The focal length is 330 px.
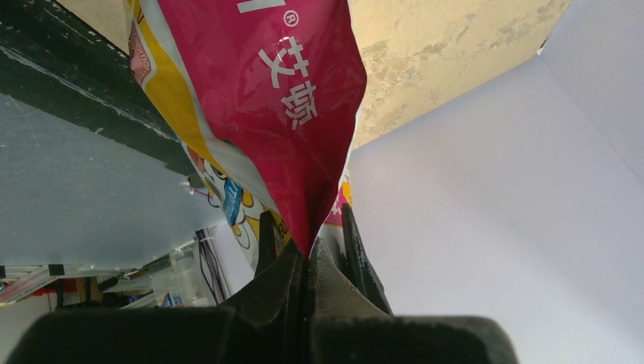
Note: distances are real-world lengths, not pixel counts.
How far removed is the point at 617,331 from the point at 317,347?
954 millimetres

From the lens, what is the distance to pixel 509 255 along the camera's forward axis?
76.6cm

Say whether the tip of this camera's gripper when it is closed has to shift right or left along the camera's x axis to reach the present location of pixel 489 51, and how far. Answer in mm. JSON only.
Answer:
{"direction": "right", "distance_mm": 356}

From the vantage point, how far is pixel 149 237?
806mm

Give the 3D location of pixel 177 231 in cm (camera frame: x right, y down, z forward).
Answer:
(-39.0, 12.2, 84.6)

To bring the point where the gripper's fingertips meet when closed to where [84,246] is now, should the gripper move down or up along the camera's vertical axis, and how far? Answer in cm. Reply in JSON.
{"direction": "down", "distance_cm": 10.6}

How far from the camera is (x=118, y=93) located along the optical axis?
37.5cm

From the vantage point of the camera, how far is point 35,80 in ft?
1.031

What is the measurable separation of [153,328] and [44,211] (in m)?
0.649

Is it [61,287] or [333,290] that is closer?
[333,290]

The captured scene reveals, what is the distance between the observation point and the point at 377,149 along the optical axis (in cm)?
89.2

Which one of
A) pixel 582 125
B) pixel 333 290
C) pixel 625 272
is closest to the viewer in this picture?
pixel 333 290

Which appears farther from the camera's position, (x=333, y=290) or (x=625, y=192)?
(x=625, y=192)

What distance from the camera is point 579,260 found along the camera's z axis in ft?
2.409

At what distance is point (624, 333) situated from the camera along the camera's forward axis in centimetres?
68.8

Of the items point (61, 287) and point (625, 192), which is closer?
point (625, 192)

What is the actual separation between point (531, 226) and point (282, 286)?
0.850 metres

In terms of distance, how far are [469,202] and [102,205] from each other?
2.596 ft

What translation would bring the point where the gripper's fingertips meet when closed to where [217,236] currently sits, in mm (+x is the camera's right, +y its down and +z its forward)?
(-310, 127, 798)

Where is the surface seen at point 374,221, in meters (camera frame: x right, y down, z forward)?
(0.122, 0.094, 0.851)

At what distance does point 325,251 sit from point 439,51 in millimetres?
597

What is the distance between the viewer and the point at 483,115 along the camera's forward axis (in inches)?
33.57

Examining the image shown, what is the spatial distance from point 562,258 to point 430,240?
0.965 ft

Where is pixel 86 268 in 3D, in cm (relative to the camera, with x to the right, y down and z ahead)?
(-60.3, 21.0, 80.7)

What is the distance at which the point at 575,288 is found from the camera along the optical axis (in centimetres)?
72.4

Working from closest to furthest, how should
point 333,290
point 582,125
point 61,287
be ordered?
point 333,290, point 582,125, point 61,287

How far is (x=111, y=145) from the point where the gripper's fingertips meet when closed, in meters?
0.421
